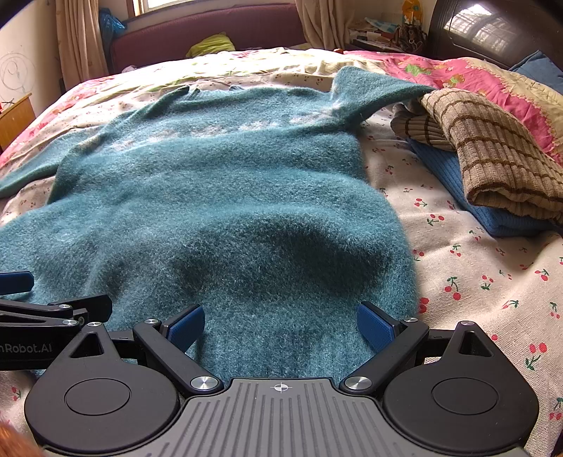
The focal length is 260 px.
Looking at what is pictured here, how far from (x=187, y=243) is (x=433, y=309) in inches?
6.89

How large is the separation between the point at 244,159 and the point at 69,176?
25.8 cm

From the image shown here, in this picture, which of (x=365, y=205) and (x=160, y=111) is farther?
(x=160, y=111)

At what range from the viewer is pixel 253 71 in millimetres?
567

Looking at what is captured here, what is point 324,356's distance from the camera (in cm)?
13.8

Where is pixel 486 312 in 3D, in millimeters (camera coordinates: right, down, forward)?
(130, 44, 127)

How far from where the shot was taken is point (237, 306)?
161 millimetres

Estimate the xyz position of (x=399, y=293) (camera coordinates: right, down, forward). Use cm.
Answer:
(6.9, 2.9, 14.3)

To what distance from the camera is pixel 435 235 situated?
188 mm

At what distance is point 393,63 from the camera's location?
696 millimetres

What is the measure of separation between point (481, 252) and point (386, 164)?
0.530 ft

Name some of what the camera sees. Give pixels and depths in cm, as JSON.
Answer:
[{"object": "cherry-print bedsheet", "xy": [475, 281], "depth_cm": 14.6}, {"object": "blue garment", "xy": [457, 190], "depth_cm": 23.5}, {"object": "folded brown-striped knit", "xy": [493, 158], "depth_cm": 16.7}]

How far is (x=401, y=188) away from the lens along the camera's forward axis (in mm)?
268

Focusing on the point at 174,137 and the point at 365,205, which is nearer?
the point at 365,205

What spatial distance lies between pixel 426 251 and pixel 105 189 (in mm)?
338

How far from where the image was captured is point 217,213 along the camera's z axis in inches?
8.22

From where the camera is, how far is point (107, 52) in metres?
1.42
